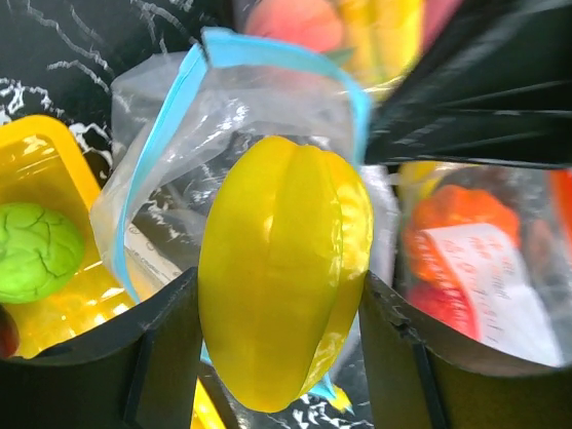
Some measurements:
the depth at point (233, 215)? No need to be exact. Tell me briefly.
The z-distance from the camera to point (233, 215) is 12 centimeters.
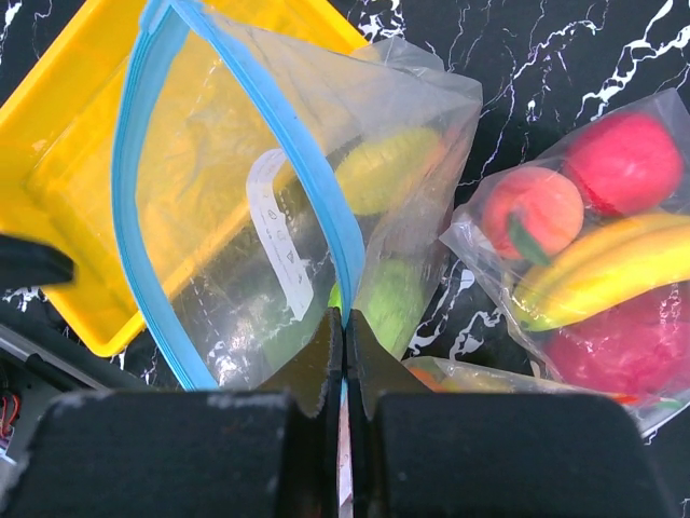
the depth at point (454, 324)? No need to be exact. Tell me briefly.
The z-distance from the camera to point (454, 324) is 40 centimeters.
